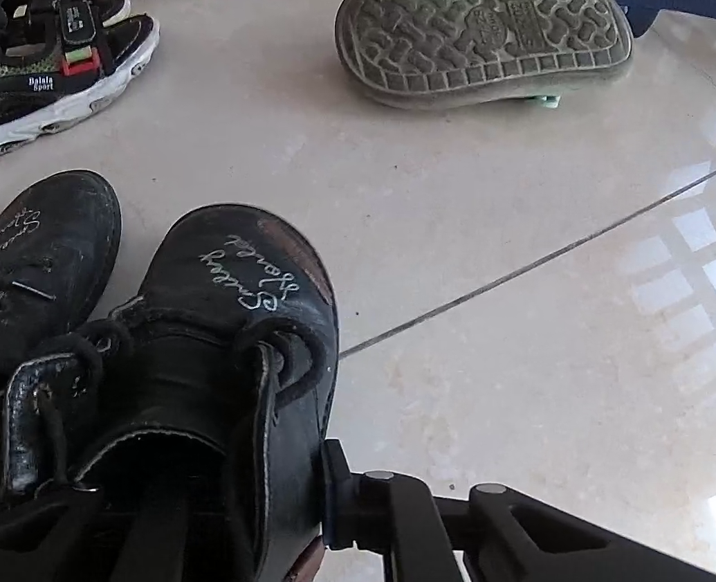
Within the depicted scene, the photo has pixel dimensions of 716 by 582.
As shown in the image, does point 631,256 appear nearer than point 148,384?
No

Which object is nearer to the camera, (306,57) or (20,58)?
(20,58)

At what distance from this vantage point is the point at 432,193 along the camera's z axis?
251 millimetres

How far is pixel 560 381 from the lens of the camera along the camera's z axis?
0.666ft

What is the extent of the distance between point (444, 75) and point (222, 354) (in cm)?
20.0

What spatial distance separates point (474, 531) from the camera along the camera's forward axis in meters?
0.083

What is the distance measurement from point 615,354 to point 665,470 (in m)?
0.056

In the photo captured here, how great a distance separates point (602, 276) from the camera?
0.754 ft

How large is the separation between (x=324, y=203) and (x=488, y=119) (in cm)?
11.4

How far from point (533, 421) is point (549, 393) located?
1.5 centimetres

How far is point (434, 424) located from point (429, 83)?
170 mm

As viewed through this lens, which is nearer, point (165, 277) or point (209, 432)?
point (209, 432)

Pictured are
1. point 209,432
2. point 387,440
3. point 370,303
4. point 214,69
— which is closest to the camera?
point 209,432

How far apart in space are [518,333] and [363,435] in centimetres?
7.9

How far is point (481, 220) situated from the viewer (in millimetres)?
243

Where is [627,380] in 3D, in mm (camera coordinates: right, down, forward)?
(119, 36, 203)

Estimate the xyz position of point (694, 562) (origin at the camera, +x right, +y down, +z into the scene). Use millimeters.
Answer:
(148, 108, 162)

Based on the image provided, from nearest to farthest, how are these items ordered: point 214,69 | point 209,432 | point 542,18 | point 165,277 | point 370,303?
point 209,432
point 165,277
point 370,303
point 542,18
point 214,69

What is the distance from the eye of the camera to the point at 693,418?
0.195 metres

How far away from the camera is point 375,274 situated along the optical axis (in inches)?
8.90

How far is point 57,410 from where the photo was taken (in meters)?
0.095

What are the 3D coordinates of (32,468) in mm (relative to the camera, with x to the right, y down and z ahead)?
(-66, 36, 87)

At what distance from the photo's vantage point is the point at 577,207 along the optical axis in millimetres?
251
